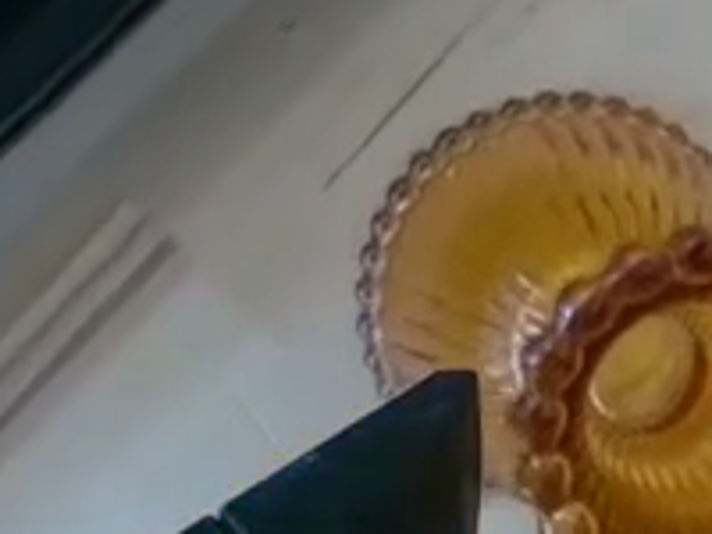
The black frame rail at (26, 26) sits 18 centimetres from the camera.
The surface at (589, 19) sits 19 centimetres from the camera.
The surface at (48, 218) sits 20 centimetres from the camera.
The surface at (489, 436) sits 12 centimetres from the camera.
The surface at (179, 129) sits 20 centimetres from the camera.
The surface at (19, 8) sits 18 centimetres from the camera.
